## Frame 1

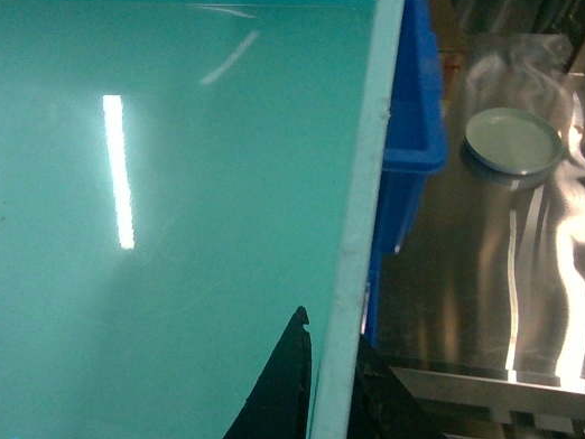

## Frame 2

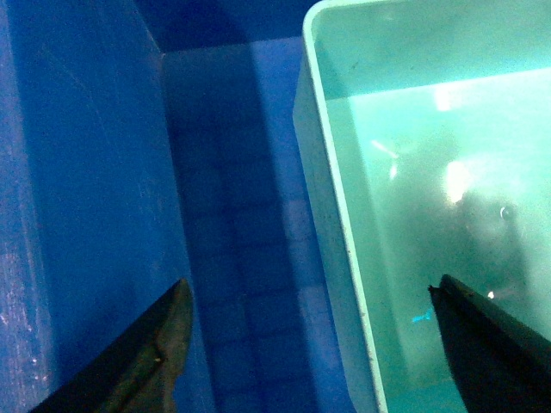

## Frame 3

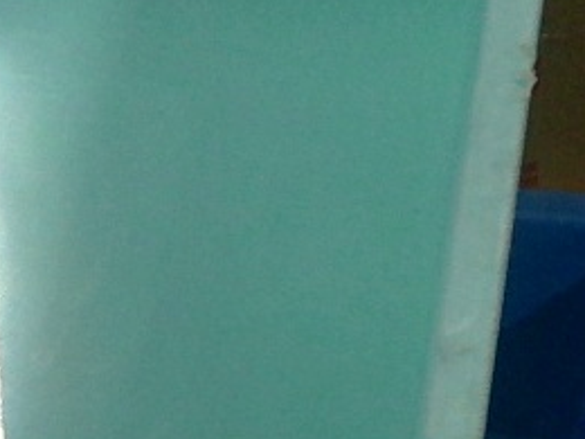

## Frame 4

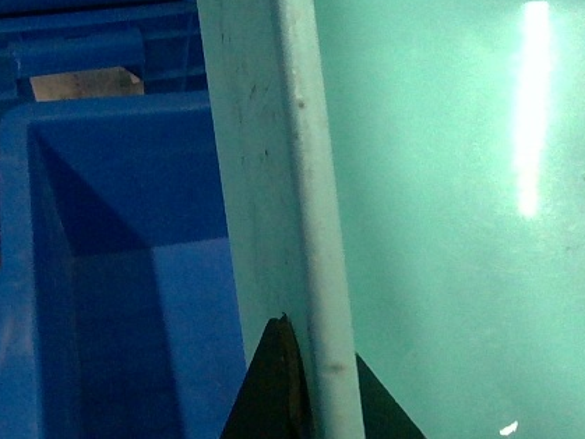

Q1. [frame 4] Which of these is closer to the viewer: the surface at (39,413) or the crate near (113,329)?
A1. In the comparison between the surface at (39,413) and the crate near (113,329), the closer to the camera is the surface at (39,413).

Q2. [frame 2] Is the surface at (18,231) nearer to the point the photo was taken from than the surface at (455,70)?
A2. Yes.

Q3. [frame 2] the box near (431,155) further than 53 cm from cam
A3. No.

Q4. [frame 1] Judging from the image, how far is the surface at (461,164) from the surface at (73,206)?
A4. The vector from the surface at (461,164) to the surface at (73,206) has a length of 82.8 cm.

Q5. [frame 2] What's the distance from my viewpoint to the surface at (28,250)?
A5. The z-distance from the camera to the surface at (28,250) is 9.5 cm.

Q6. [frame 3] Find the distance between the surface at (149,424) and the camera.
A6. The range from the camera to the surface at (149,424) is 16.4 cm.

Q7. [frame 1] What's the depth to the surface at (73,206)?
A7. The distance from the camera to the surface at (73,206) comes out to 17.7 cm.

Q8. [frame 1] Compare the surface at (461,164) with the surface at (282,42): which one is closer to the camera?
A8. The nearer to the camera, of the surface at (461,164) and the surface at (282,42), is the surface at (282,42).

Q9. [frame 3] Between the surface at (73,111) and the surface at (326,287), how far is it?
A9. Measured in 3D, the distance from the surface at (326,287) to the surface at (73,111) is 6.4 cm.

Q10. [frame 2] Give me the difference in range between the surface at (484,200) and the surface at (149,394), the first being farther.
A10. The depth of the surface at (484,200) minus the depth of the surface at (149,394) comes out to 18.8 cm.

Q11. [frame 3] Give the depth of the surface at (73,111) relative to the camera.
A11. Measured from the camera, the surface at (73,111) is 18.5 cm away.

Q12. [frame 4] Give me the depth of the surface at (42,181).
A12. Measured from the camera, the surface at (42,181) is 36.2 cm away.

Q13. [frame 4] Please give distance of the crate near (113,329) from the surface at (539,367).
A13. The vector from the crate near (113,329) to the surface at (539,367) has a length of 34.7 cm.

